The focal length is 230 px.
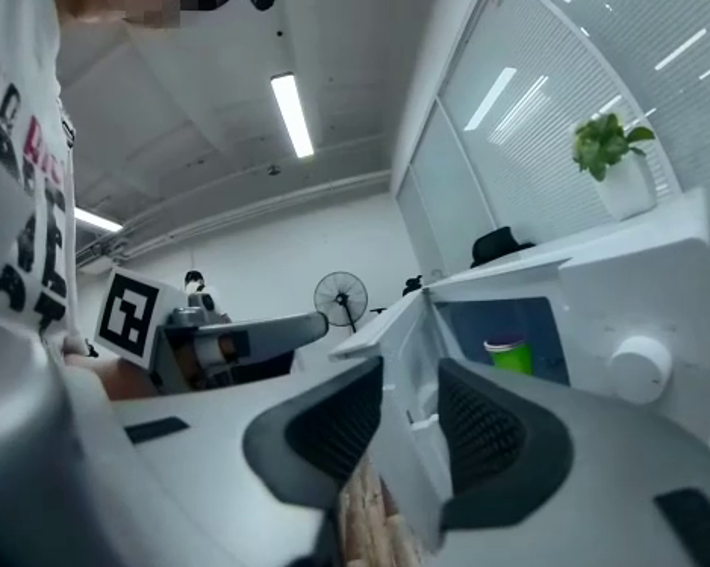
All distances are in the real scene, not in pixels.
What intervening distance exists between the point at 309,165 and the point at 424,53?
270.1 cm

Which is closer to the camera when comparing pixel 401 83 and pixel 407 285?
pixel 401 83

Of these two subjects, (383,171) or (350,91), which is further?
(383,171)

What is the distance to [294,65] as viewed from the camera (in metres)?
1.954

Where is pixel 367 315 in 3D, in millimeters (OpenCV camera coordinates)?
(181, 497, 3597)

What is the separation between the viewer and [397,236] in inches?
141.72

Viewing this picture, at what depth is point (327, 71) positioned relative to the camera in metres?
2.105

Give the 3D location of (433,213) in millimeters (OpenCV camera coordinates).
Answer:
(850, -762, 2311)

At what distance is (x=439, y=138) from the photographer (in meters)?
1.626

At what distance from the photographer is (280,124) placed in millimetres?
2822

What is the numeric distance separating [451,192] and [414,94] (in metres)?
1.110

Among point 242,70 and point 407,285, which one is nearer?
point 242,70

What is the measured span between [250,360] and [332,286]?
3389 millimetres

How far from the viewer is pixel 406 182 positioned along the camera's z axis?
2821mm

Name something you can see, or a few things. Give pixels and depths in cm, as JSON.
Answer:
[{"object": "cup", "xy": [507, 356], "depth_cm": 27.9}]

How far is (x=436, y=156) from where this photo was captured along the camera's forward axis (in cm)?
180.1

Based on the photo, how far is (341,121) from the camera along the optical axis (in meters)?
2.969

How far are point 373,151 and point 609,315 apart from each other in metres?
4.068
